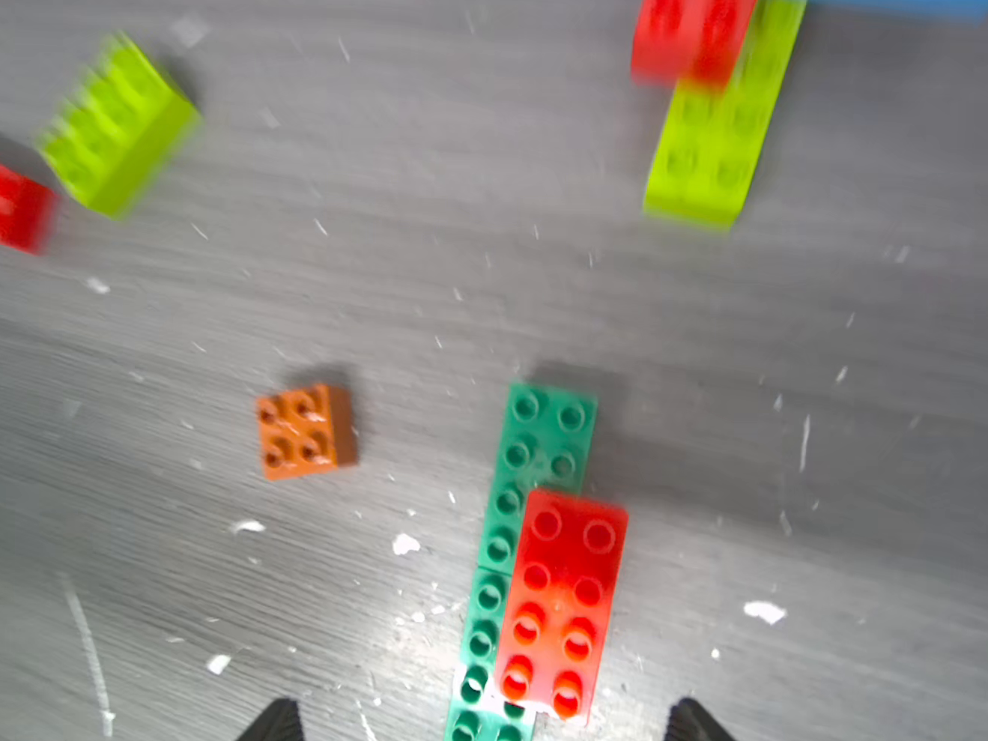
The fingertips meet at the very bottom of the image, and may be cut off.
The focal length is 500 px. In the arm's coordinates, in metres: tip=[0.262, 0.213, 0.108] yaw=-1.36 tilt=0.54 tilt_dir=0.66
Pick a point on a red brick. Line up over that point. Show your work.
Red brick: pixel (565, 596)
Spot straight below the gripper: (546, 612)
Gap right in the picture: about 0.006 m
Gap up in the picture: about 0.004 m
Picture right, in the arm's axes = (cos(yaw), sin(yaw)) = (cos(-1.36), sin(-1.36)) = (0.209, -0.978)
Picture up, in the arm's axes = (-sin(yaw), cos(yaw)) = (0.978, 0.209)
Move = gap right * picture right + gap up * picture up = 0.006 * (0.209, -0.978) + 0.004 * (0.978, 0.209) = (0.005, -0.005) m
Target = tip + move = (0.262, 0.213) + (0.005, -0.005) = (0.267, 0.208) m
Length of the move = sqrt(0.005^2 + (-0.005)^2) = 0.007 m
Lined up already (within 0.02 m)? 0.007 < 0.02, so yes
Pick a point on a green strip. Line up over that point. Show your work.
Green strip: pixel (538, 440)
Spot straight below the gripper: (546, 612)
Gap right in the picture: about -0.006 m
Gap up in the picture: about 0.050 m
Picture right, in the arm's axes = (cos(yaw), sin(yaw)) = (cos(-1.36), sin(-1.36)) = (0.209, -0.978)
Picture up, in the arm's axes = (-sin(yaw), cos(yaw)) = (0.978, 0.209)
Move = gap right * picture right + gap up * picture up = -0.006 * (0.209, -0.978) + 0.050 * (0.978, 0.209) = (0.048, 0.016) m
Target = tip + move = (0.262, 0.213) + (0.048, 0.016) = (0.310, 0.229) m
Length of the move = sqrt(0.048^2 + 0.016^2) = 0.051 m
Lined up already (within 0.02 m)? 0.051 >= 0.02, so no
